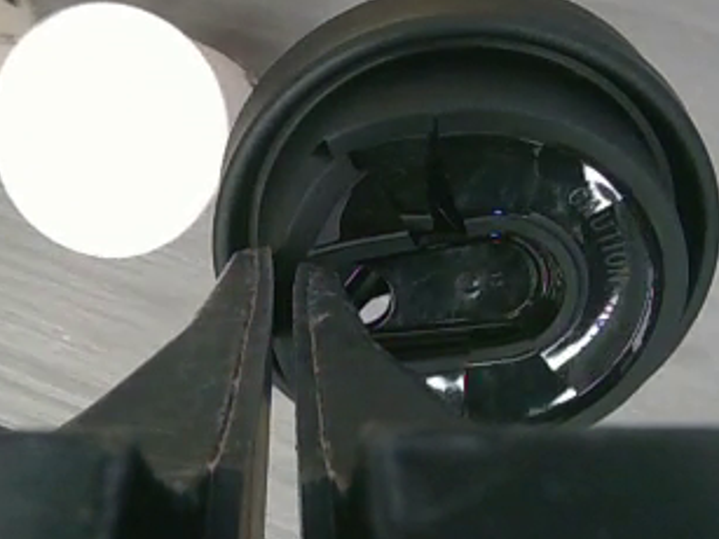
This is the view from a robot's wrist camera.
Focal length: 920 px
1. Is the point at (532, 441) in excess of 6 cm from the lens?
No.
